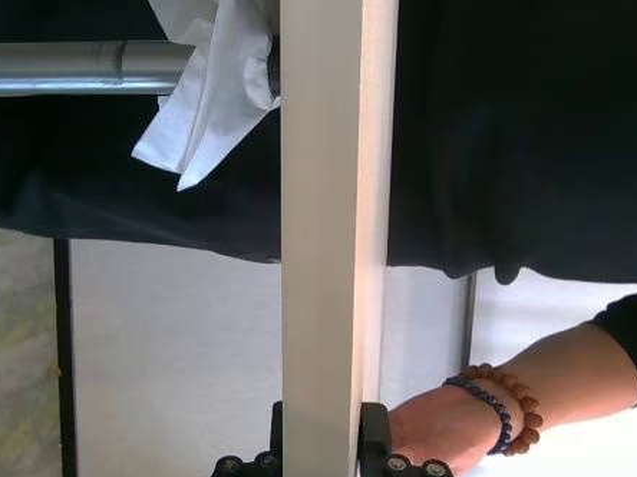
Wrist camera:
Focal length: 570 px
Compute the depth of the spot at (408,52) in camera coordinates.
About 48.1 cm

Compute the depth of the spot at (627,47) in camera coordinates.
About 42.3 cm

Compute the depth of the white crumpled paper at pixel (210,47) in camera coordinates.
About 25.5 cm

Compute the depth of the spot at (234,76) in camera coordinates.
About 27.0 cm

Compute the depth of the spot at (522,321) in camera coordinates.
About 121.7 cm

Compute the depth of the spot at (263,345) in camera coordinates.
About 130.9 cm

